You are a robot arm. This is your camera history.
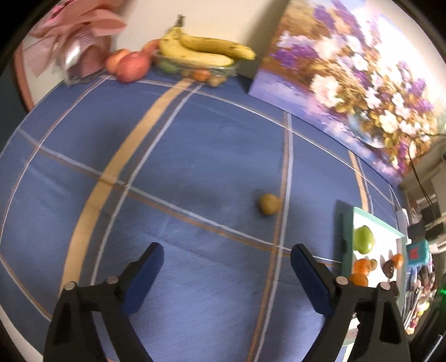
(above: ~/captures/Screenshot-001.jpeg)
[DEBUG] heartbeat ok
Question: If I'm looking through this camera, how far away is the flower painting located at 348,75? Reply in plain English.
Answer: The flower painting located at 348,75 sits about 0.22 m away.

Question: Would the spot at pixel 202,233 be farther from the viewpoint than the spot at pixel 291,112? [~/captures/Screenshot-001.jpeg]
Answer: No

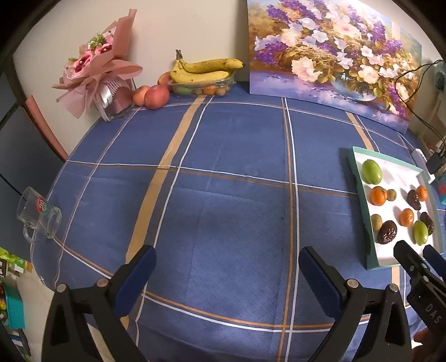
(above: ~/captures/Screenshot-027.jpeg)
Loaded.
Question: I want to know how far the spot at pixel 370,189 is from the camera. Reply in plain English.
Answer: Roughly 0.25 m from the viewpoint.

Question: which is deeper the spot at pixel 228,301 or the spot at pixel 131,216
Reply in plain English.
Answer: The spot at pixel 131,216 sits farther back.

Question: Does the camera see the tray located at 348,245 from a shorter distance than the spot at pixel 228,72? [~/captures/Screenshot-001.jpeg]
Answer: Yes

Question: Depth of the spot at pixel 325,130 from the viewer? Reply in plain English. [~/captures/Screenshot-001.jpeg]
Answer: It's about 0.34 m away.

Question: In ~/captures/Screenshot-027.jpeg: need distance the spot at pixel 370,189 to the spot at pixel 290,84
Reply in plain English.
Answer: roughly 0.33 m

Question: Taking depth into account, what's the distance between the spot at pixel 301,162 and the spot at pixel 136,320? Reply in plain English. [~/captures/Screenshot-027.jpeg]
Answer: That's roughly 0.43 m.

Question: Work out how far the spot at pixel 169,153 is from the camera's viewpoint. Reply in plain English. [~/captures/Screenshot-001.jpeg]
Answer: The camera is 0.21 m from the spot at pixel 169,153.

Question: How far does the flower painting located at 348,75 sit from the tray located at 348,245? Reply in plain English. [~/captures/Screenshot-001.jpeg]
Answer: Roughly 0.34 m.

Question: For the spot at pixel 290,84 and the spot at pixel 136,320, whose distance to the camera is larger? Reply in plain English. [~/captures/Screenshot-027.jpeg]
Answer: The spot at pixel 290,84.

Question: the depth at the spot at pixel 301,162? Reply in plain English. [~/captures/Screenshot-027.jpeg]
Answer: I'd say 0.31 m.

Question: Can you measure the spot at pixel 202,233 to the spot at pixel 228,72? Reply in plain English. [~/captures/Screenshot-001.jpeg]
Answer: The distance is about 0.32 m.

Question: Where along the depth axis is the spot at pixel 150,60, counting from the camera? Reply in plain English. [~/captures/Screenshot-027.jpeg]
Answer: 0.40 m or so.

